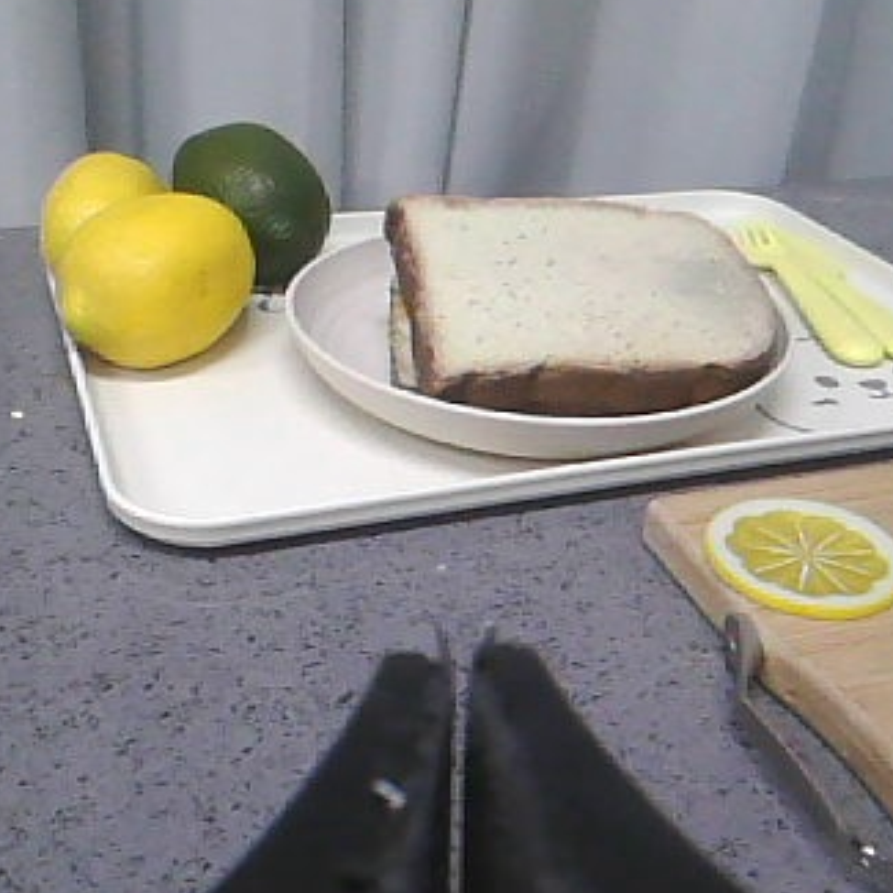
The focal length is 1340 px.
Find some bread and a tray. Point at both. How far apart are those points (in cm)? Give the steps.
Bread: pixel (539, 306), depth ≈ 48.6 cm
Tray: pixel (221, 449), depth ≈ 47.5 cm
Gap across the image ≈ 12.4 cm
Depth gap = 48.6 - 47.5 = 1.1 cm
Total distance = √(gap across the image² + depth gap²) = √(12.4² + 1.1²) = 12.4 cm
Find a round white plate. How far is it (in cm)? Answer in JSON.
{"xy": [336, 303], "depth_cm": 57.3}
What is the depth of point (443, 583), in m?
0.410
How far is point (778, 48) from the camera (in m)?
0.783
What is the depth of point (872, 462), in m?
0.496
